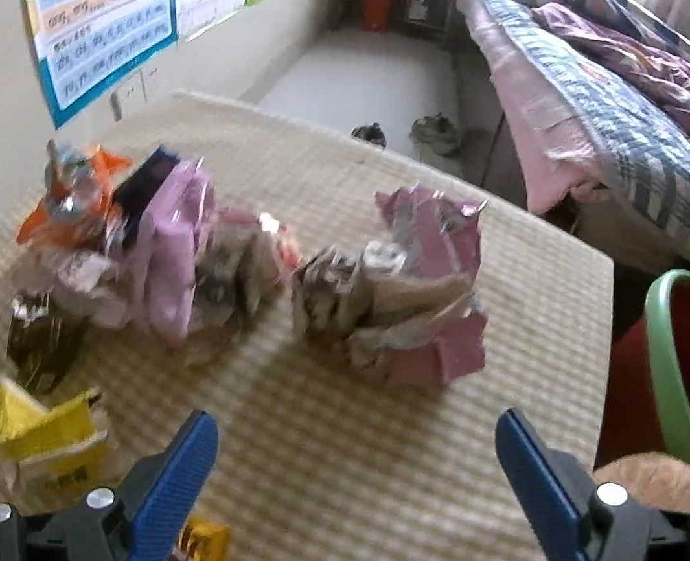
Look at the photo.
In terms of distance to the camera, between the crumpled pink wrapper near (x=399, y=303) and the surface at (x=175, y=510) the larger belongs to the crumpled pink wrapper near (x=399, y=303).
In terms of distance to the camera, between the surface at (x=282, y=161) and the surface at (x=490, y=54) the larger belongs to the surface at (x=490, y=54).
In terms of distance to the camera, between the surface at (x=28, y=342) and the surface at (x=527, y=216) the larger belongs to the surface at (x=527, y=216).
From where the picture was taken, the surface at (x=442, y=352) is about 20.7 cm away.
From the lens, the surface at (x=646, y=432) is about 22.4 cm away.
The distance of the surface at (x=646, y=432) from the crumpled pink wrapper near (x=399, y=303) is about 22.9 cm.
